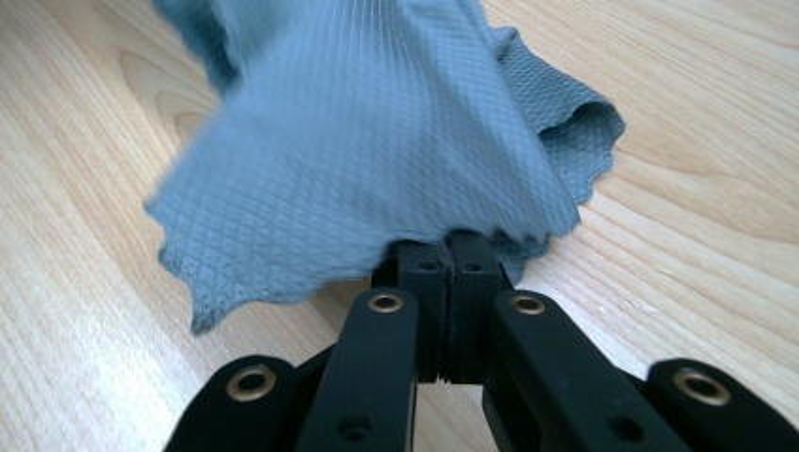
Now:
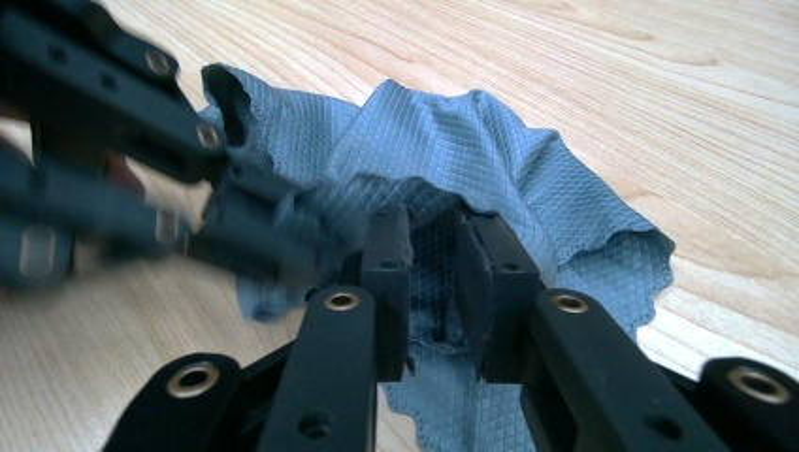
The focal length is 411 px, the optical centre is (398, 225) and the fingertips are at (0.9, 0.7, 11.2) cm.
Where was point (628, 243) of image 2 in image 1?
[584, 119]
